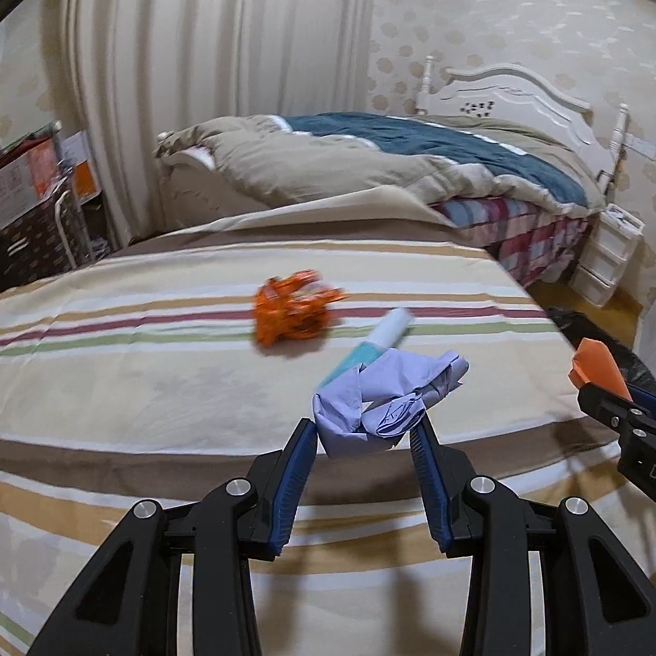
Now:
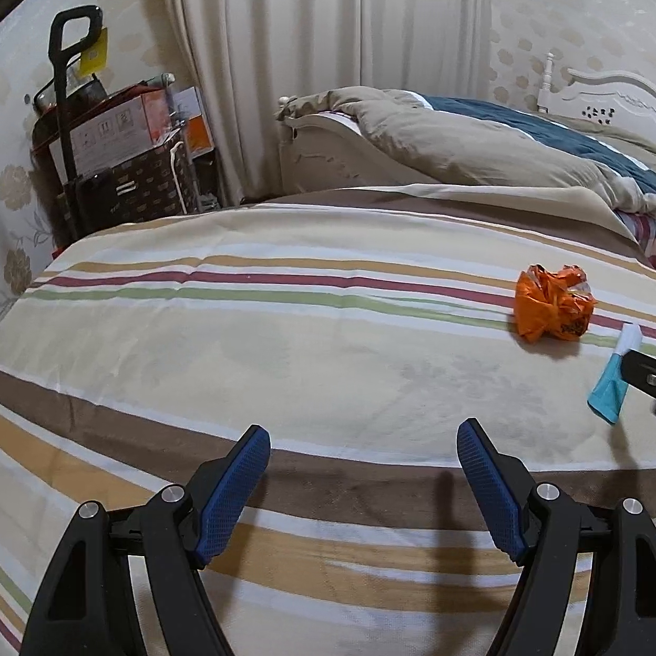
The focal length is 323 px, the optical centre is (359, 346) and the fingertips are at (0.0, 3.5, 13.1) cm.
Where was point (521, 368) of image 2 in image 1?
[253, 371]
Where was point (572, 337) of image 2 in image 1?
[308, 335]
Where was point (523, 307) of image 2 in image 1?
[258, 317]
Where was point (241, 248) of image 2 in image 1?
[81, 304]
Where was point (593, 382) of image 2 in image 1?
[327, 373]
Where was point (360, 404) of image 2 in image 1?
[126, 413]
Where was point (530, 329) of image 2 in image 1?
[262, 335]
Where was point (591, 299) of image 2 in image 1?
[323, 296]
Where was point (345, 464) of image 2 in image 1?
[112, 455]
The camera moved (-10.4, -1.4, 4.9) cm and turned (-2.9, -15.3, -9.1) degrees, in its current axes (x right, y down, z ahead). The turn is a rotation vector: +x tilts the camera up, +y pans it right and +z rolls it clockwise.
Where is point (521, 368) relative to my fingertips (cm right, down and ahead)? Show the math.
Match in image 1: (253, 371)
Lens distortion: too large to triangulate
Depth by eye: about 16.3 cm
Right of the camera: about 9.0 cm
Down from the camera: about 1.3 cm
From the fingertips = (right, down, depth) - fingertips = (9.0, 1.3, 16.3) - (0.0, 3.5, 13.1) = (9.0, -2.2, 3.2) cm
Would closing now pinch that exact spot? no
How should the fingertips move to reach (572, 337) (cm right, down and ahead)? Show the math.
Match in image 1: (308, 335)
Lens distortion: too large to triangulate
Depth by eye: about 16.9 cm
Right of the camera: about 13.2 cm
Down from the camera: about -0.6 cm
From the fingertips = (right, down, depth) - fingertips = (13.2, -0.6, 16.9) - (0.0, 3.5, 13.1) = (13.2, -4.1, 3.8) cm
Would closing now pinch that exact spot? no
